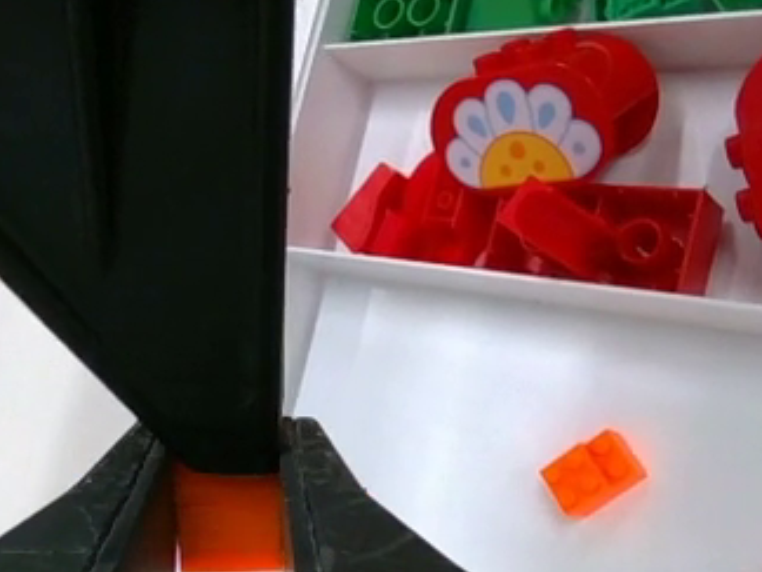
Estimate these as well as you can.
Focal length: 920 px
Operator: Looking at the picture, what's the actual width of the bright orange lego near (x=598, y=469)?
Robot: Looks like 1.8cm.
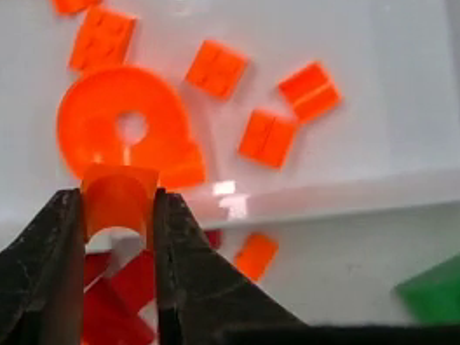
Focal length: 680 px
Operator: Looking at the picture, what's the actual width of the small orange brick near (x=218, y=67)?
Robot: Looks like 1.7cm.
